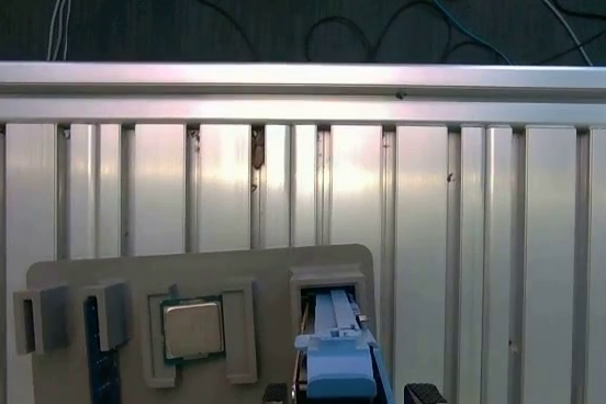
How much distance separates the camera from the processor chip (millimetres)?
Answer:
Maybe 248 mm.
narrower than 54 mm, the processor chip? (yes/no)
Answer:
Yes
